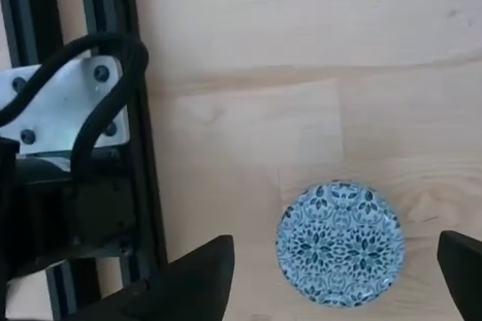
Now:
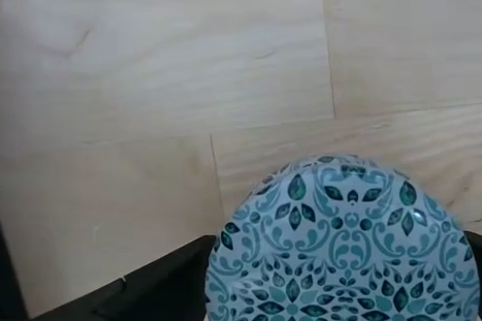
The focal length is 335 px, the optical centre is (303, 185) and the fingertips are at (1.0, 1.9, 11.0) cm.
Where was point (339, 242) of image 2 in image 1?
[337, 216]
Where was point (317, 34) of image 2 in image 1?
[335, 117]
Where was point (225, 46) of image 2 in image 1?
[288, 122]
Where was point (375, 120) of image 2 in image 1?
[365, 162]
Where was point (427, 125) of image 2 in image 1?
[394, 165]
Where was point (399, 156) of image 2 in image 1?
[378, 182]
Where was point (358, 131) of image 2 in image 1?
[355, 168]
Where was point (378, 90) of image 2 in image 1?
[367, 146]
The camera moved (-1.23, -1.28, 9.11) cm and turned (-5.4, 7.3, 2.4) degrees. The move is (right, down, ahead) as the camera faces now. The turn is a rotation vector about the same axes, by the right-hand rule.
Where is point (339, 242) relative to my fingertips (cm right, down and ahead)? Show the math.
Match in image 1: (337, 216)
Lens distortion: small
Corrected for the turn = (337, 216) rotated by (5.4, -7.3, -2.4) degrees = (295, 184)
Disparity in y = 184 - 242 = -58 px
Pixels from centre = 184 - 185 = -1 px
Depth = (focal length · move down - pixels from centre · move ahead) / disparity = (335 · (-1.28) - (-1) · 9.11) / (-58) = (-428.8 - (-9.11)) / (-58) = -419.69 / (-58) = 7.2 cm
Right of the camera = (x - centre x) · depth / focal length = (339 - 303) · 7.2 / 335 = 0.8 cm
Down from the camera = (y - centre y) · depth / focal length = (242 - 185) · 7.2 / 335 = 1.2 cm
From the fingertips = (right, down, depth) - fingertips = (0.8, 1.2, 7.2) - (1.0, 1.9, 11.0) = (-0.2, -0.7, -3.8) cm
Between the fingers? no
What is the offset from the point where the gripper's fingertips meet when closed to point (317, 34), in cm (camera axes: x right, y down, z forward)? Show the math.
Match in image 1: (335, 117)
Lens distortion: small
Corrected for the turn = (335, 117) rotated by (5.4, -7.3, -2.4) degrees = (289, 83)
Disparity in y = 83 - 34 = 49 px
Pixels from centre = 83 - 185 = -102 px
Depth = (focal length · move down - pixels from centre · move ahead) / disparity = (335 · (-1.28) - (-102) · 9.11) / 49 = (-428.8 - (-929.22)) / 49 = 500.42 / 49 = 10.2 cm
Right of the camera = (x - centre x) · depth / focal length = (317 - 303) · 10.2 / 335 = 0.4 cm
Down from the camera = (y - centre y) · depth / focal length = (34 - 185) · 10.2 / 335 = -4.6 cm
From the fingertips = (right, down, depth) - fingertips = (0.4, -4.6, 10.2) - (1.0, 1.9, 11.0) = (-0.6, -6.5, -0.8) cm
Between the fingers? no
